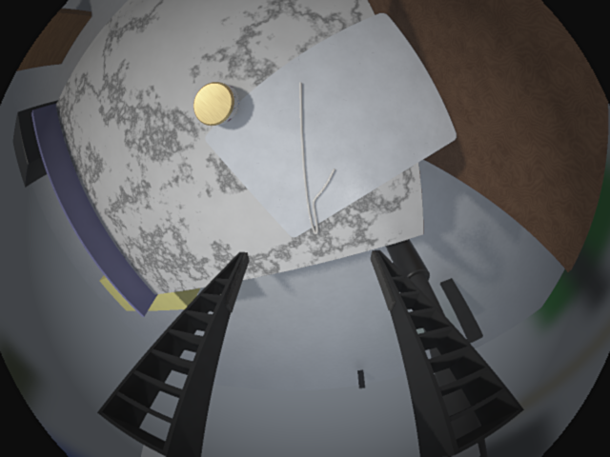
- range offset the spot at (257, 215) behind the can at pixel (215, 104): 157 mm.
- camera depth of the spot at (326, 357): 2388 mm.
- the spot at (149, 126) distance from viewpoint: 333 mm.
- depth at the spot at (98, 181): 400 mm.
- spatial distance the spot at (251, 19) to the can at pixel (215, 104): 190 mm.
- how much farther the spot at (169, 220) is than the spot at (251, 19): 239 mm.
- depth to the spot at (377, 29): 230 mm.
- the spot at (257, 215) / the spot at (377, 29) distance: 467 mm.
